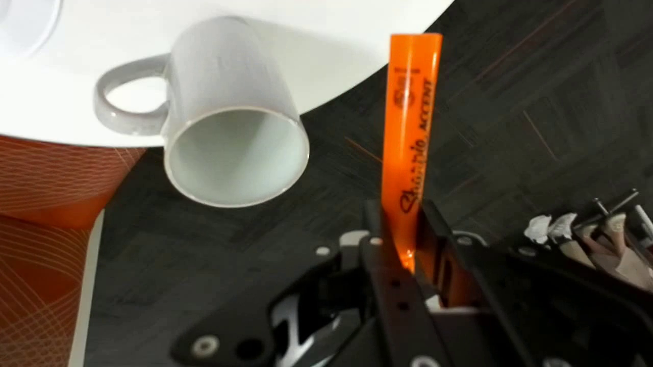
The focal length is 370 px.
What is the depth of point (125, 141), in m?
0.34
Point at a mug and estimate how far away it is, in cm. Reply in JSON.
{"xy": [225, 121], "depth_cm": 28.7}
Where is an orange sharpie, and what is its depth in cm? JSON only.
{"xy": [413, 64], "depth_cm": 13.0}
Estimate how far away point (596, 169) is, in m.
2.55
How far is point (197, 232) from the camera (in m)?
1.77
